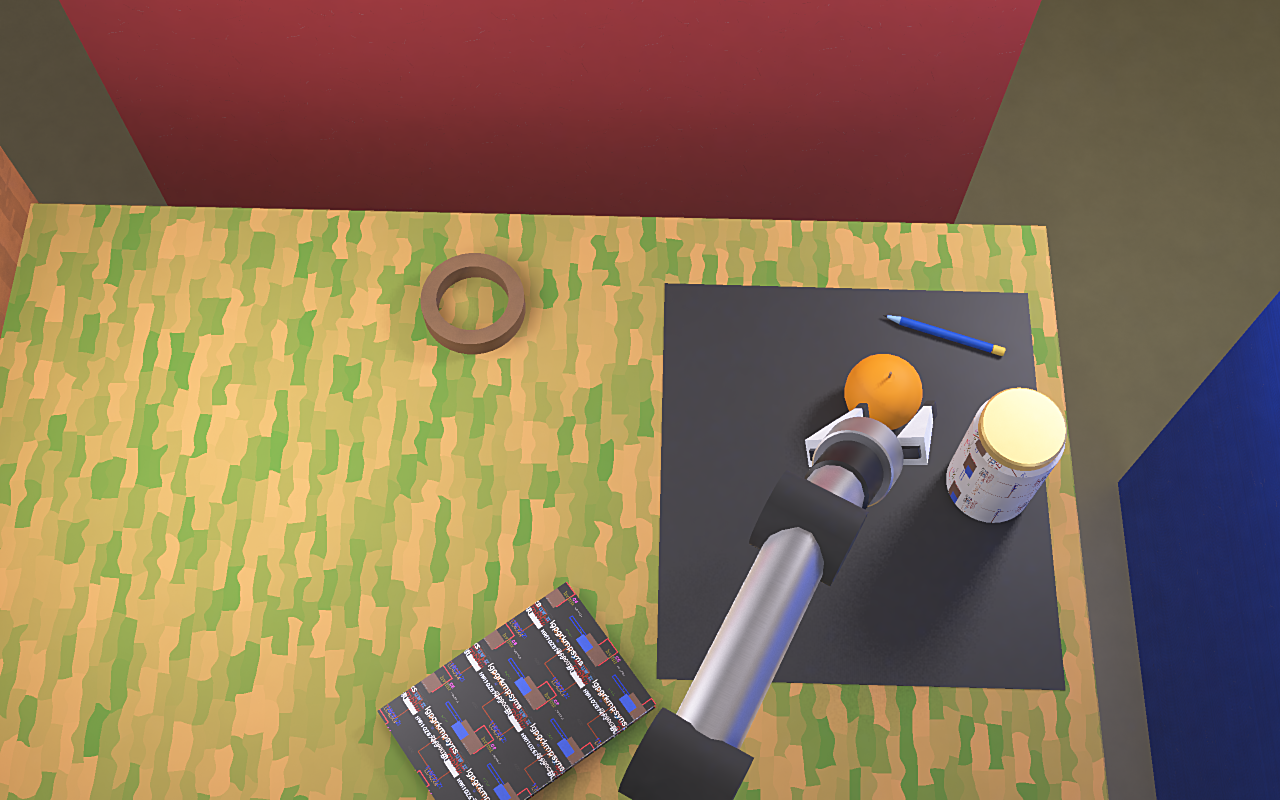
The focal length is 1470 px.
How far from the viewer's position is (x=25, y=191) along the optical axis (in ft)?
5.236

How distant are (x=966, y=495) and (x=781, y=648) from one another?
46.1 centimetres

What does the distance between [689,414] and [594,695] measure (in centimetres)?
31.0

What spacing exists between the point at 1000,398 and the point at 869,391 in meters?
0.142

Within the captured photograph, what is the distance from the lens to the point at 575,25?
1.748 m

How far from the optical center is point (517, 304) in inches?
60.54

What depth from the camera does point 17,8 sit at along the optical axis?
106.22 inches

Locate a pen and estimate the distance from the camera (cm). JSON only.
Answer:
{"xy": [948, 335], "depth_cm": 154.4}

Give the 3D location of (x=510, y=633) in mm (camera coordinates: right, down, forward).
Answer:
(-124, 223, 1401)

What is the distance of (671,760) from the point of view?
3.140 ft

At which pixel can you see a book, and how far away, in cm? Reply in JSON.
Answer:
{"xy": [518, 705], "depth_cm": 137.2}

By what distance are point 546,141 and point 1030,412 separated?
0.862 m

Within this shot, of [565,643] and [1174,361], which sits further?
[1174,361]

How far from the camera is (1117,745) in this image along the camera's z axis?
2.161 metres

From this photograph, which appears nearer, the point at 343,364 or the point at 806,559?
the point at 806,559

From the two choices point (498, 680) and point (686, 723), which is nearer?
point (686, 723)

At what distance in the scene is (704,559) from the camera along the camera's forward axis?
144.8cm

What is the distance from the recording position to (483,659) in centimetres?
139.0

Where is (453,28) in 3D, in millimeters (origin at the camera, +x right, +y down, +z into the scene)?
(-223, -445, 1758)
